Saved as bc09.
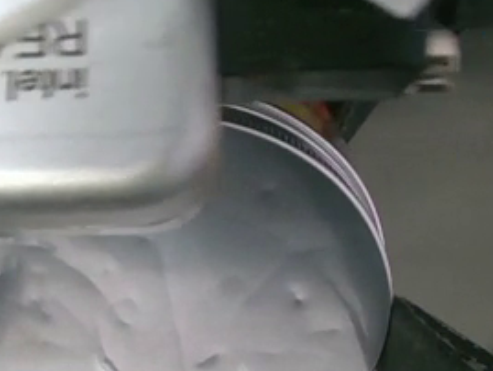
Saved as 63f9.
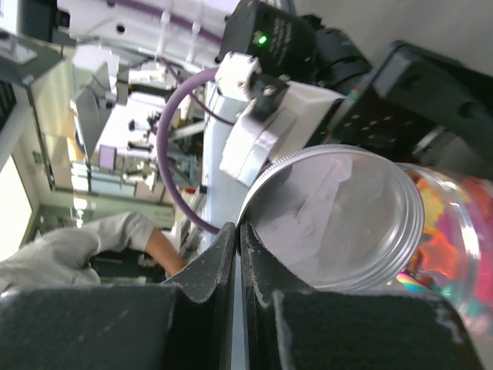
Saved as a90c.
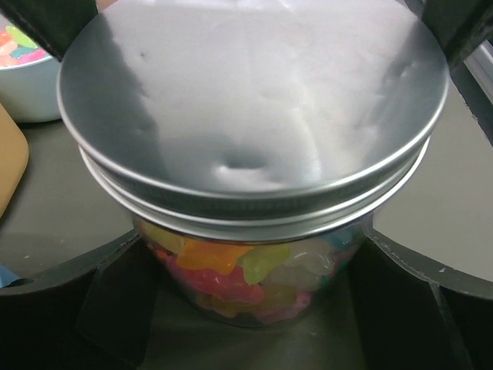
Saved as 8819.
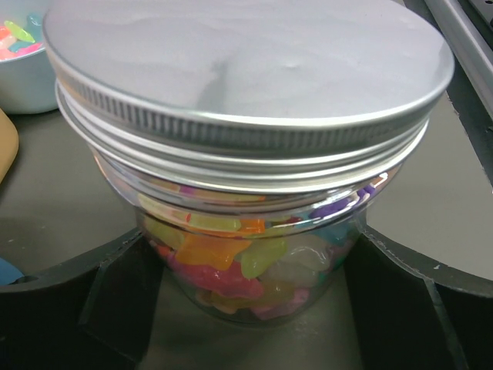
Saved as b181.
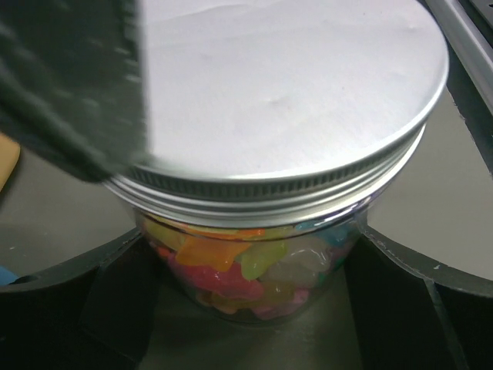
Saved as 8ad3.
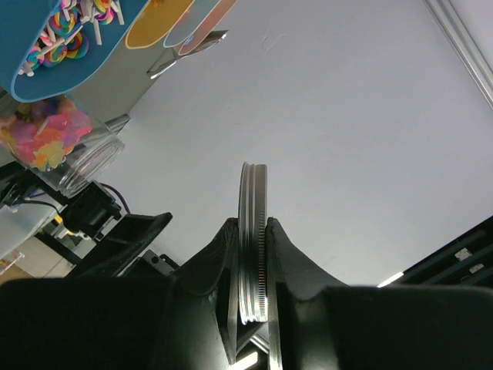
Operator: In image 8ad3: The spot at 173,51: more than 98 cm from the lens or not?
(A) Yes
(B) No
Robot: B
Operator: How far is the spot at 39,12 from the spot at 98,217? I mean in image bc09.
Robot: 1.5 cm
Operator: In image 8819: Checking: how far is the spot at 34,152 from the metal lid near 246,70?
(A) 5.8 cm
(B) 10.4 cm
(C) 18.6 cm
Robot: C
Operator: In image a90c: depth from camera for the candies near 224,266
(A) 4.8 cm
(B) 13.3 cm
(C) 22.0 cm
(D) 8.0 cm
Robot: D
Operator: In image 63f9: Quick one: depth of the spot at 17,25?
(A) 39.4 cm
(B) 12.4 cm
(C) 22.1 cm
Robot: C
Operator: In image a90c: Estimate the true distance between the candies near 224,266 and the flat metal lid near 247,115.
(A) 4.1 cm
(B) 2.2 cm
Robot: A
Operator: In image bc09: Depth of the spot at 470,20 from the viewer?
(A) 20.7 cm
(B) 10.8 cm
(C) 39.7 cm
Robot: B
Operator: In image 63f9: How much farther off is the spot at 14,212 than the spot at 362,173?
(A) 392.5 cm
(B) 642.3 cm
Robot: A
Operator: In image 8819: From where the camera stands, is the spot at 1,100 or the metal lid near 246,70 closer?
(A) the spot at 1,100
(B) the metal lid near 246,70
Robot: B
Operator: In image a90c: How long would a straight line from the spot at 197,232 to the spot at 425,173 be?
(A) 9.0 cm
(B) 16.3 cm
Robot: B
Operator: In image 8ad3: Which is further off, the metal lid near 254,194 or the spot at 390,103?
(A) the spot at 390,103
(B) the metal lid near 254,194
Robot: A
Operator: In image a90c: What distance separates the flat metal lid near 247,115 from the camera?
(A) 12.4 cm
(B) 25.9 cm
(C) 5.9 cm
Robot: C
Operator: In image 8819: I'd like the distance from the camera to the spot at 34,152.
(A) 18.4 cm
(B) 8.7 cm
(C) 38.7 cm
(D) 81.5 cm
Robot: A
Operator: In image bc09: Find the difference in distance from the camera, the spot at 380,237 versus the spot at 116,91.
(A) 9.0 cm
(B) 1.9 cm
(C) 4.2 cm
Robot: A
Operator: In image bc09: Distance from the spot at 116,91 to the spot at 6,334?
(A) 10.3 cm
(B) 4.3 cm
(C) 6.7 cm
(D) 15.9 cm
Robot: A
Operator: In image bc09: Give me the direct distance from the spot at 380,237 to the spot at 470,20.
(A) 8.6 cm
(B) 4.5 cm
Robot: B
